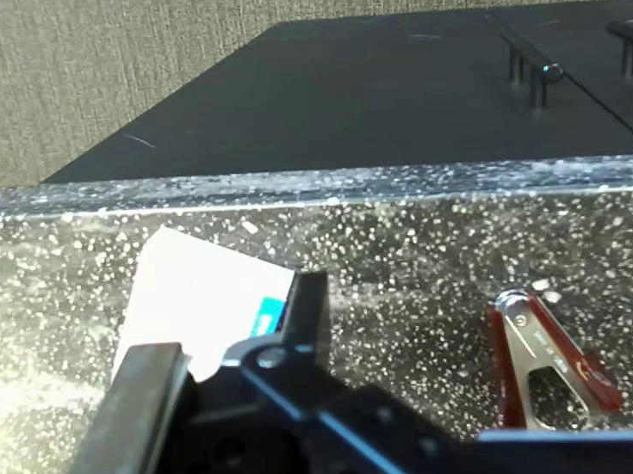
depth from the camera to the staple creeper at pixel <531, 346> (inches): 9
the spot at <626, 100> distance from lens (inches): 15
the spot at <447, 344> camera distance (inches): 10
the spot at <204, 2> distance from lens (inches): 41
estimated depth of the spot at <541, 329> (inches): 9
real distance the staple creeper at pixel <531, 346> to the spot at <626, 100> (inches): 8
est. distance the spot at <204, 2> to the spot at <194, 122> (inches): 27
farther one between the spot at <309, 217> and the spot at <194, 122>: spot at <194, 122>
